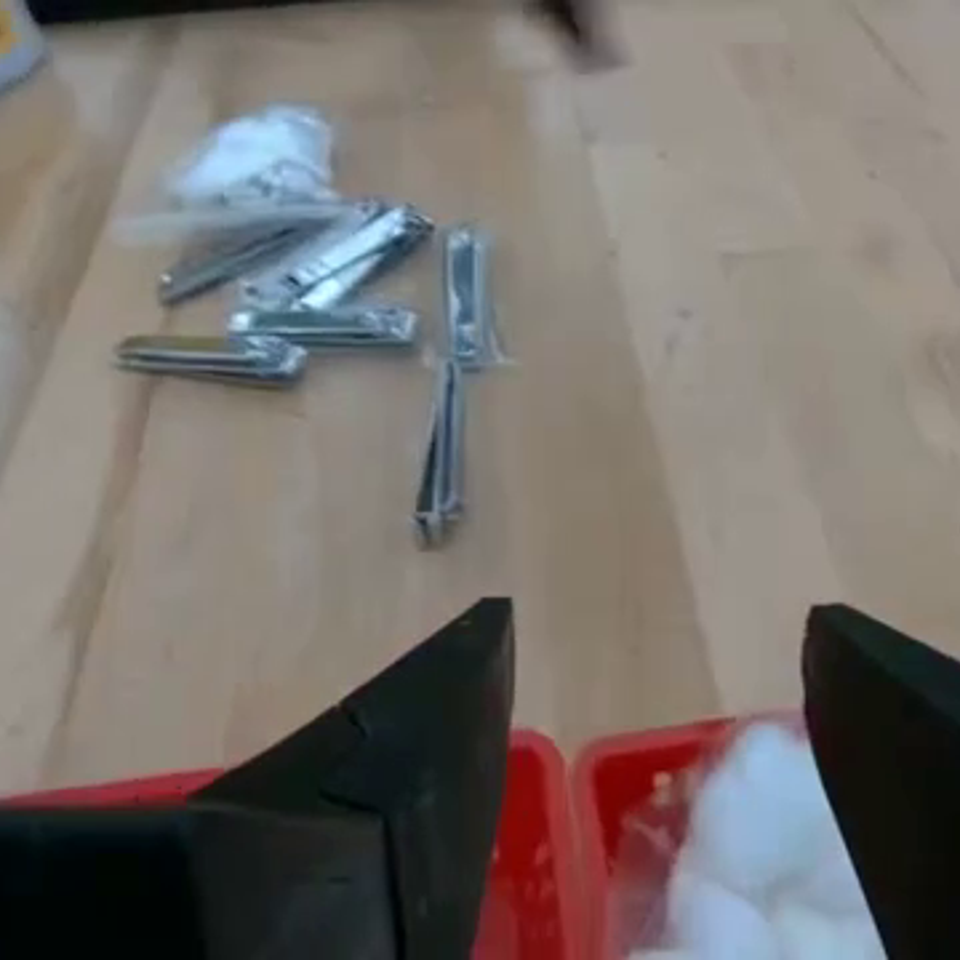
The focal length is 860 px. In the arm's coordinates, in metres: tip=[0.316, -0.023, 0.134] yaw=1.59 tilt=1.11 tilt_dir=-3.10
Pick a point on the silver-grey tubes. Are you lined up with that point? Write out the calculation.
Silver-grey tubes: pixel (313, 294)
Where the gripper would land if lowered straight down: (645, 854)
Error right in the picture: about -0.124 m
Error up in the picture: about 0.242 m
Picture right, in the arm's axes = (cos(yaw), sin(yaw)) = (cos(1.59), sin(1.59)) = (-0.019, 1.000)
Picture up, in the arm's axes = (-sin(yaw), cos(yaw)) = (-1.000, -0.019)
Move = error right * picture right + error up * picture up = -0.124 * (-0.019, 1.000) + 0.242 * (-1.000, -0.019) = (-0.240, -0.129) m
Goal = tip + move = (0.316, -0.023) + (-0.240, -0.129) = (0.076, -0.152) m
Distance to move = sqrt((-0.240)^2 + (-0.129)^2) = 0.272 m
Lined up (within 0.02 m)? 0.272 >= 0.02, so no
